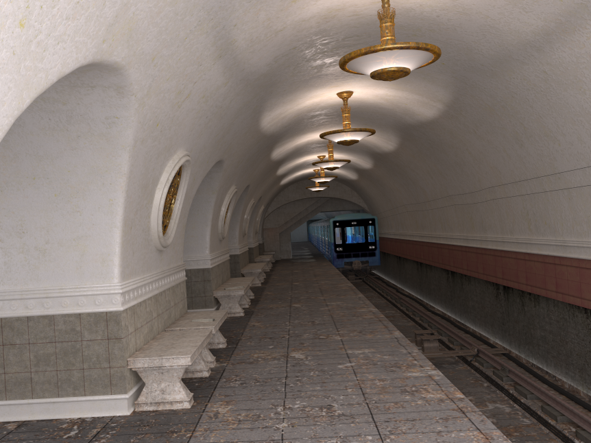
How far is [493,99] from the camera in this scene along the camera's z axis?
8874 mm

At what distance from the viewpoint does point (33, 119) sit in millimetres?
4956

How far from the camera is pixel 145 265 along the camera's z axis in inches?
261

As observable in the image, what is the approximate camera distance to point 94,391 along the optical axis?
5611 mm

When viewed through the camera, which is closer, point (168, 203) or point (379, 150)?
point (168, 203)

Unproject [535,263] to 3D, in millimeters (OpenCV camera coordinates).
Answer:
(3953, 697, 10175)

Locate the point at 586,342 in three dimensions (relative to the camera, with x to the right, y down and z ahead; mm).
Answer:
(4119, 1715, 8739)

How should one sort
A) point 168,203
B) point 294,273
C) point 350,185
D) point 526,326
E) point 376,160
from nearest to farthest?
point 168,203 < point 526,326 < point 376,160 < point 294,273 < point 350,185

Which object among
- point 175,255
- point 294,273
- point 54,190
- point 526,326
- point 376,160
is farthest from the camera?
point 294,273

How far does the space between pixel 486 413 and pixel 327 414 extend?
4270 millimetres

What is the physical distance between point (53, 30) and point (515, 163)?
8316 millimetres

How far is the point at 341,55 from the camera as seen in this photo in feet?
28.0

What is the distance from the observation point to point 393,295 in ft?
69.0

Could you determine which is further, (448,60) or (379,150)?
(379,150)

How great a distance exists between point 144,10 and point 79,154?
69.3 inches

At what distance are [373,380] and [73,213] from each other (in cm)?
344

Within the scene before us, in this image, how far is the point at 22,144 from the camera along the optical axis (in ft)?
17.0

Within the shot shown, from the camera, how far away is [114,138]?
17.0ft

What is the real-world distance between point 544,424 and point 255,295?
8.50 meters

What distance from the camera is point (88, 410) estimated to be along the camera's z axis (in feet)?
18.4

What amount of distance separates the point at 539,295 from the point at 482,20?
5.35 m

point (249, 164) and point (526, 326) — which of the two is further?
point (249, 164)

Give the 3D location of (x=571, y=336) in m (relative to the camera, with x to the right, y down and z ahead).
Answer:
(4.12, 1.72, 9.21)
